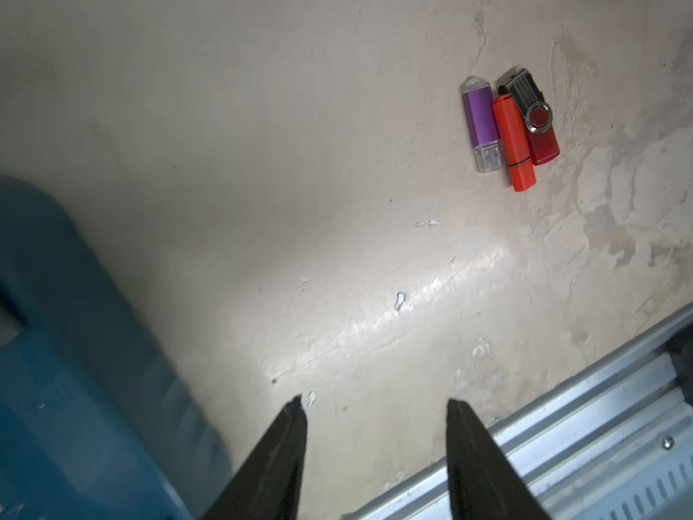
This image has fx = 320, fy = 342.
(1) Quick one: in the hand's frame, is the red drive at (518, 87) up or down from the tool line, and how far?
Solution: up by 7.3 centimeters
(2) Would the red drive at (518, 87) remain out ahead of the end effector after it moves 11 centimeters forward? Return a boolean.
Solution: true
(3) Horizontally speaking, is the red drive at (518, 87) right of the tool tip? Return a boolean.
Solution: true
